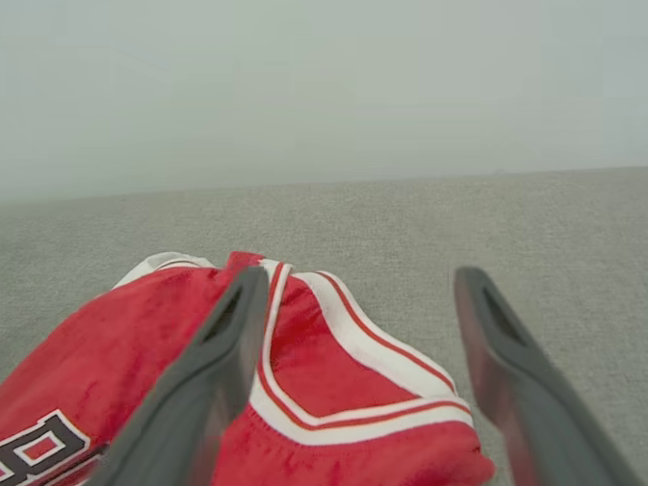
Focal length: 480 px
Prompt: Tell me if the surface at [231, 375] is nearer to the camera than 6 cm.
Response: no

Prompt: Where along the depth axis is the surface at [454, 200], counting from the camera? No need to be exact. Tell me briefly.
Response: Close to 39 cm.

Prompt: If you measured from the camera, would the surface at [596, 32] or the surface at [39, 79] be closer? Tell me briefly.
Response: The surface at [596, 32], I think.

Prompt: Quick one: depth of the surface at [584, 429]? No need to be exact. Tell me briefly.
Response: Somewhere near 7 cm.

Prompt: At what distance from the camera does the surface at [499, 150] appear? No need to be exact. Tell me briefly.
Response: Depth: 56 cm.

